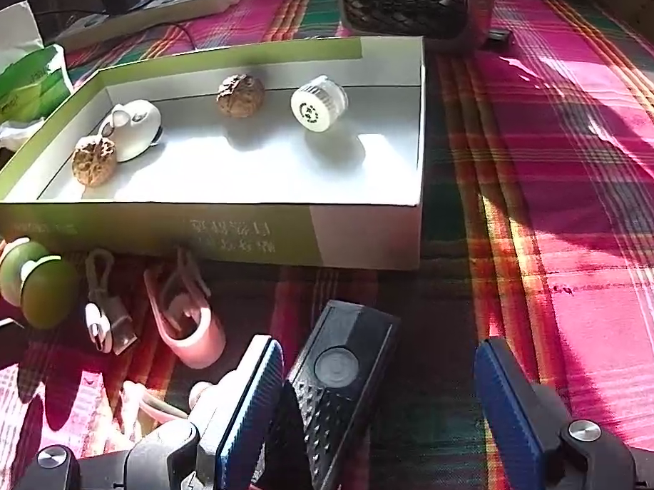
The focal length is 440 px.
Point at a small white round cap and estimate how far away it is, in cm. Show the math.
Location: (318, 105)
Endpoints: (302, 85), (336, 122)
Span in pixels = sqrt((336 - 302)**2 + (122 - 85)**2) = 50 px
Actual span ~ 2.7 cm
Depth = focal length * actual span / span in pixels = 440 * 2.7 / 50 = 23.8 cm
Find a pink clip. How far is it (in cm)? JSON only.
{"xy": [190, 321], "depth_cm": 14.6}
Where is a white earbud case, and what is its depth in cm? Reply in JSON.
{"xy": [133, 128], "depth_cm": 23.0}
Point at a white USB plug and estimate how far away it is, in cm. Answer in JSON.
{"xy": [123, 330], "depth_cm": 14.9}
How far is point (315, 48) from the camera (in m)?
0.25
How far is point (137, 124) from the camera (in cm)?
23.2
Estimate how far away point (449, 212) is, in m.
0.19
